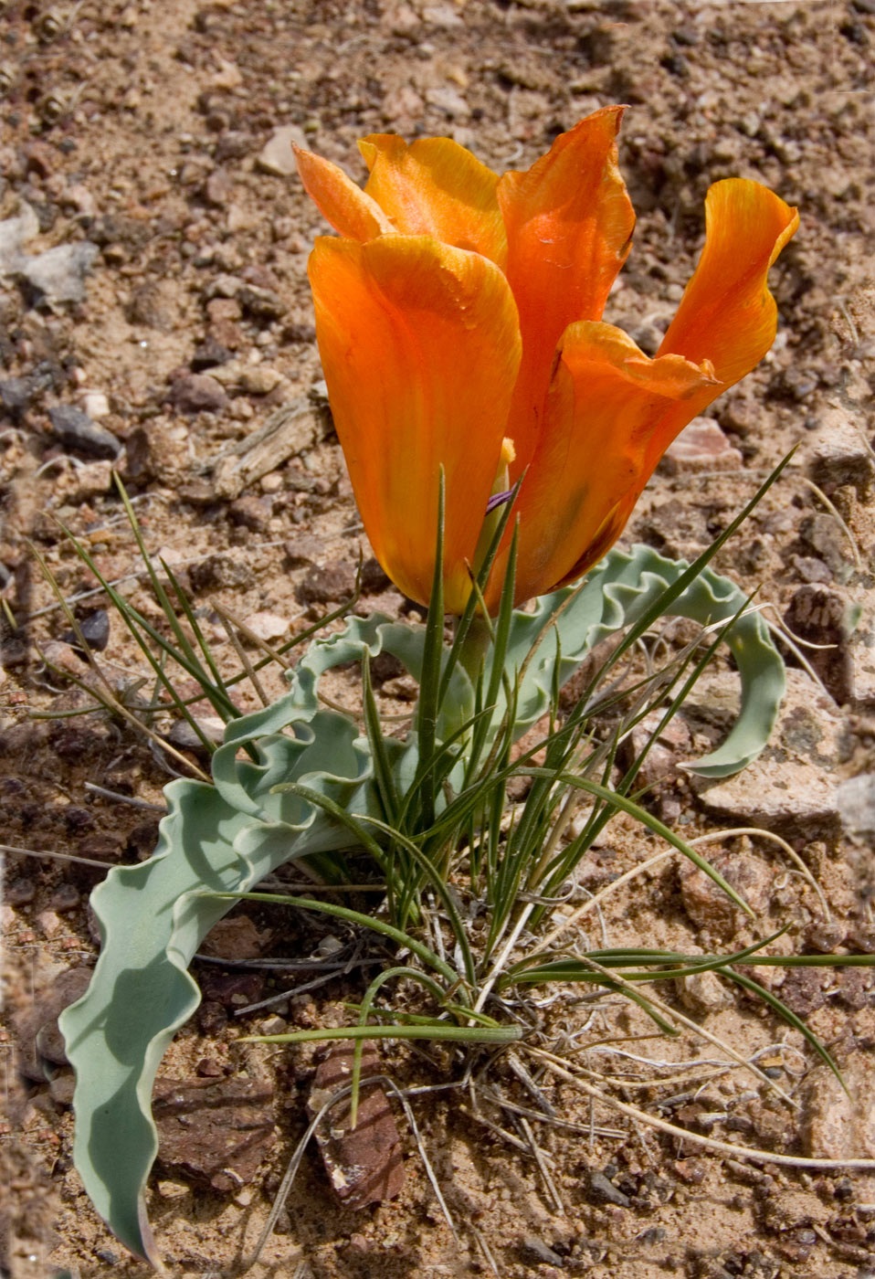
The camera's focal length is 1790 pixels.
### Could you tell me the width of the orange tulip flower? No need to be exact.
6cm.

### What is the depth value of the tulip petal @ (417, 394)? No need to be exact.
24cm.

### Grasp planning: width of the small rock @ (363, 1144)? No need to be exact.
1cm.

### Confirm or deny: the tulip petal @ (417, 394) is wider than 5cm. Yes or no?
No.

